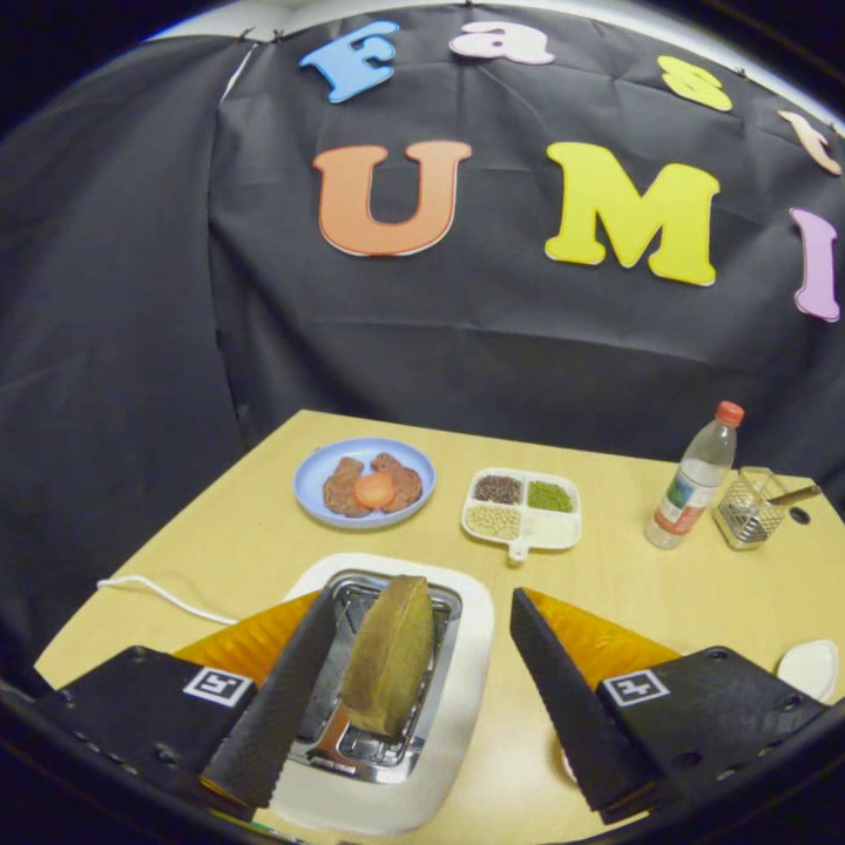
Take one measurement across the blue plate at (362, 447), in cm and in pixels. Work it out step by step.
True size ≈ 20.9 cm
Edge pixels: (293, 483), (434, 483)
Size in the image = 434 - 293 = 141 px
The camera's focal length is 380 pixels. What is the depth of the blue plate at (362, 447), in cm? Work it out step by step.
Depth = focal length · true size / size in the image = 380 · 20.9 / 141 = 56.3 cm
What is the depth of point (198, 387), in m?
0.74
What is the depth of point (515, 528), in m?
0.47
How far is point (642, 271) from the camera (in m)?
0.59
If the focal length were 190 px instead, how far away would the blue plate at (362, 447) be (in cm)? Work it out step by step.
Depth = focal length · true size / size in the image = 190 · 20.9 / 141 = 28.2 cm
